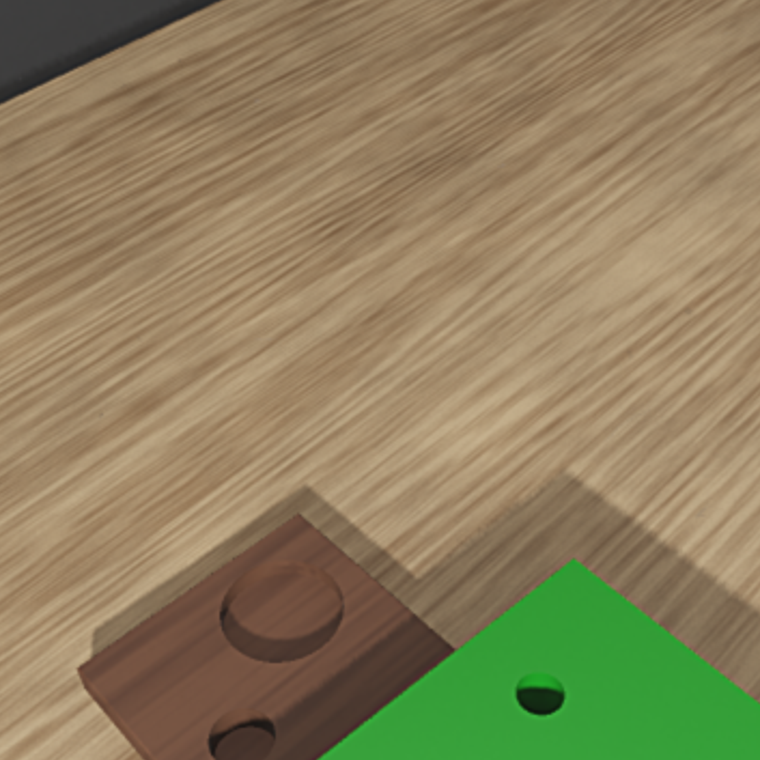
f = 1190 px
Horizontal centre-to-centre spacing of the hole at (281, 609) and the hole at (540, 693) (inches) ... 3
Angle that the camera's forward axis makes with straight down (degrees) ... 47
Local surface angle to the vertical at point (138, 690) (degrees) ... 90
